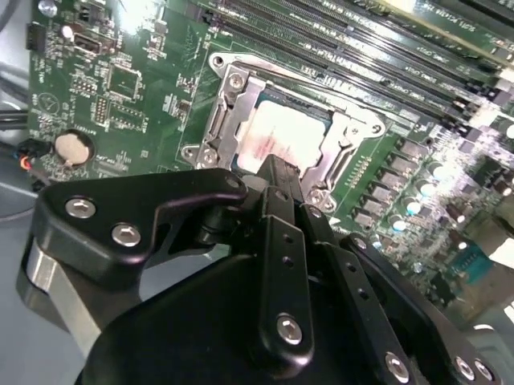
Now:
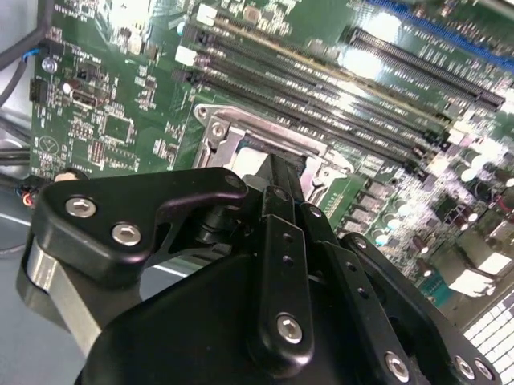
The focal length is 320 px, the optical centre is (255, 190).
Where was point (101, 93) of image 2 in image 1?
[106, 40]
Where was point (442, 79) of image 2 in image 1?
[493, 13]
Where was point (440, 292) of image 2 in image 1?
[475, 266]
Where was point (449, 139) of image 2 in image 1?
[497, 86]
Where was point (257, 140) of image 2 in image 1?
[279, 93]
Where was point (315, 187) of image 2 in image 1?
[341, 148]
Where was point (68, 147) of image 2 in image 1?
[70, 106]
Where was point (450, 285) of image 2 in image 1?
[489, 256]
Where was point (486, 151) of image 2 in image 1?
out of view
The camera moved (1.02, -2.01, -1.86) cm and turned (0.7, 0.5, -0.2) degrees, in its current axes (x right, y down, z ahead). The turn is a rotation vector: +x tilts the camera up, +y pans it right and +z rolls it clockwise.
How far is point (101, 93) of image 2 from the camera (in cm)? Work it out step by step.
In image 1: (106, 40)
Lens distortion: small
Corrected for the turn = (106, 40) rotated by (-0.7, -0.5, 0.2) degrees = (104, 44)
Parallax in y = 44 - 93 = -49 px
Pixels from centre = 44 - 190 = -146 px
Depth = (focal length · move down - pixels from centre · move ahead) / parallax = (320 · (-2.01) - (-146) · (-1.86)) / (-49) = (-643.2 - 271.56) / (-49) = -914.76 / (-49) = 18.7 cm
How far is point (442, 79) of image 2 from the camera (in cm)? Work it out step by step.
In image 1: (493, 13)
Lens distortion: small
Corrected for the turn = (493, 13) rotated by (-0.7, -0.5, 0.2) degrees = (488, 20)
Parallax in y = 20 - 79 = -59 px
Pixels from centre = 20 - 190 = -170 px
Depth = (focal length · move down - pixels from centre · move ahead) / parallax = (320 · (-2.01) - (-170) · (-1.86)) / (-59) = (-643.2 - 316.2) / (-59) = -959.4 / (-59) = 16.3 cm
